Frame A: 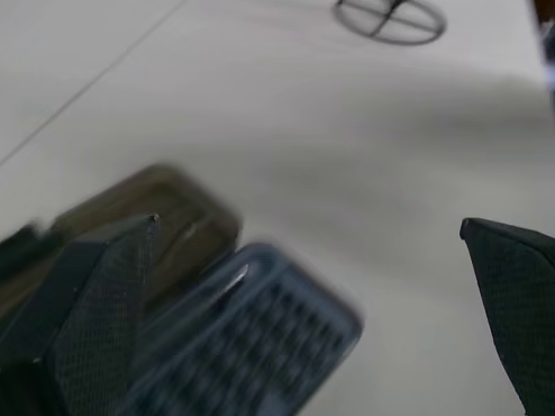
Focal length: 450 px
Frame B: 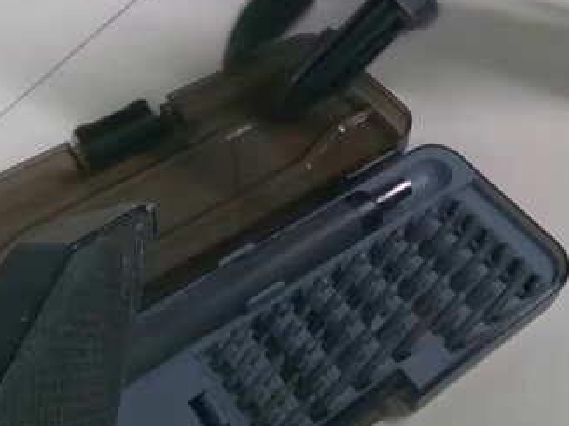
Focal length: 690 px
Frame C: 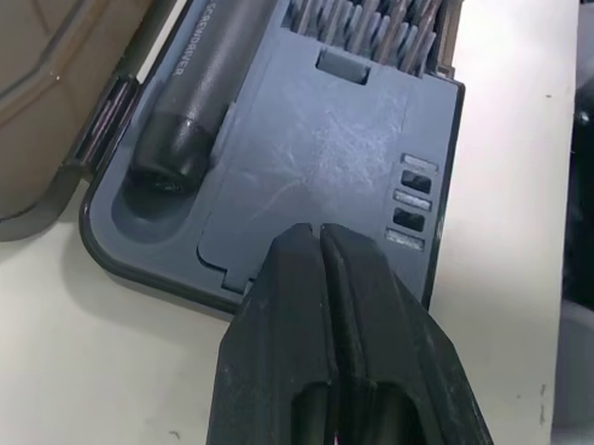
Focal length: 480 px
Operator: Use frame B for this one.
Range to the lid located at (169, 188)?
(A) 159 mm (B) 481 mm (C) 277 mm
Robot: C
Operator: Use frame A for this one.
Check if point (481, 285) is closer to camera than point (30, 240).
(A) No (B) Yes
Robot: B
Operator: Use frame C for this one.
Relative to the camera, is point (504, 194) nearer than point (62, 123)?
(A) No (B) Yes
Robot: A
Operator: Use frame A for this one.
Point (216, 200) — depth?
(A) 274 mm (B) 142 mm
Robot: A
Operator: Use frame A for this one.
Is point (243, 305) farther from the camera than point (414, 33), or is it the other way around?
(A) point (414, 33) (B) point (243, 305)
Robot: A
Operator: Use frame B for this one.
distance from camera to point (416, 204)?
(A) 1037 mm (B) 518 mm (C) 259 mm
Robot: C
